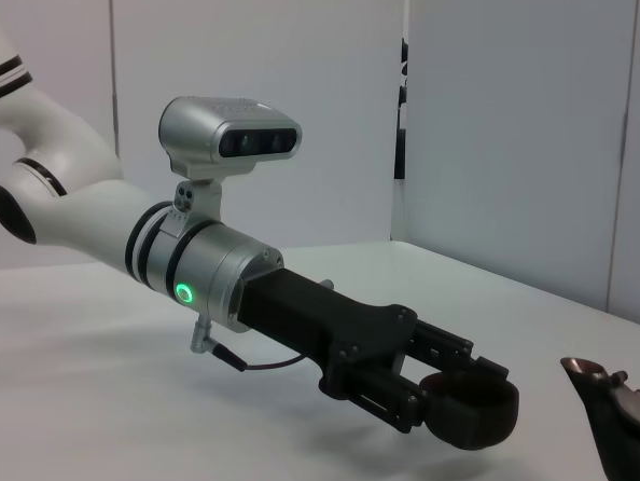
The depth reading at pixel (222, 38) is 32 inches.
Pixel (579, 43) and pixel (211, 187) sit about 18 inches from each other.
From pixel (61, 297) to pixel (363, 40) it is 20 inches.
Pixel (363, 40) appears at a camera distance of 35 inches.
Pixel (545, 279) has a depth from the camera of 30 inches.
